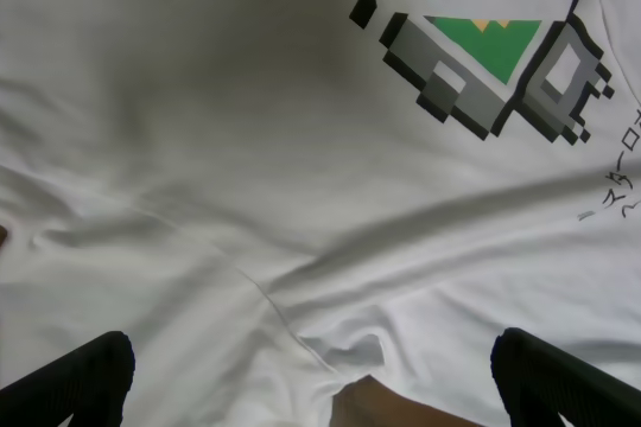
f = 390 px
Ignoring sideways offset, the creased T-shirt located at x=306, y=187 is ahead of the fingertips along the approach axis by 10.3 centimetres.
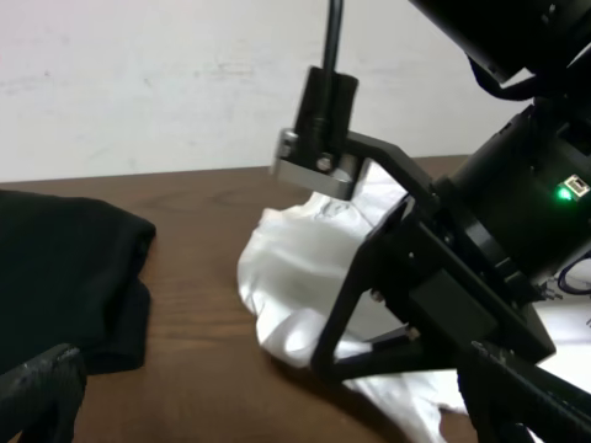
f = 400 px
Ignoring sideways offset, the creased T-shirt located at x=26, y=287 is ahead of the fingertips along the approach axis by 19.9 centimetres.
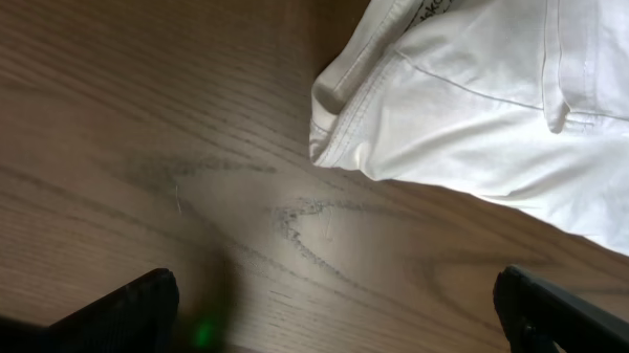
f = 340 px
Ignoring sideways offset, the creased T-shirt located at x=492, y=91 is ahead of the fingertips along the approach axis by 11.8 centimetres.
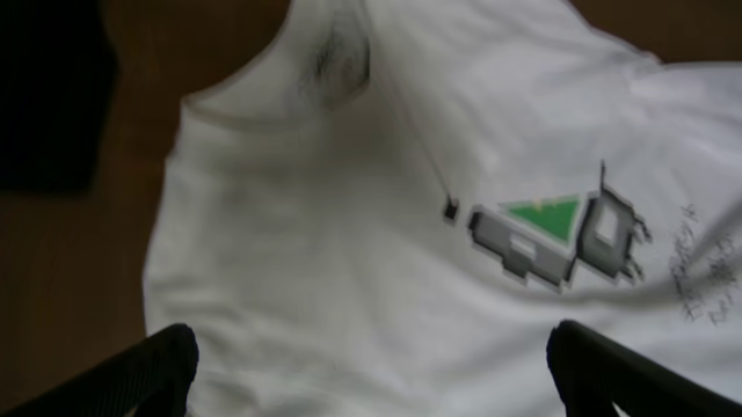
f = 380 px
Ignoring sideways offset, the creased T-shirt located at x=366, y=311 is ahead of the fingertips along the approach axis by 9.9 centimetres.
